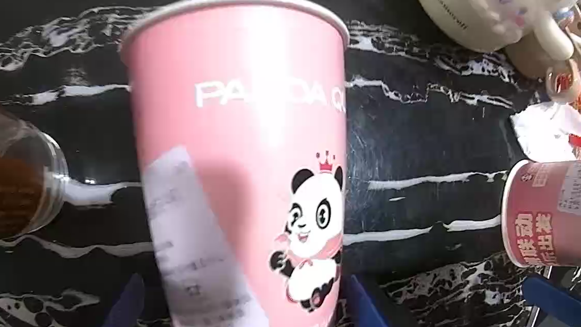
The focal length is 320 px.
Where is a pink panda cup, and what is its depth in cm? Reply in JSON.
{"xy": [239, 106], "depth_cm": 7.8}
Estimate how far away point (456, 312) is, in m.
0.168
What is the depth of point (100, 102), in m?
0.154
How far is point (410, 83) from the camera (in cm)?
17.4
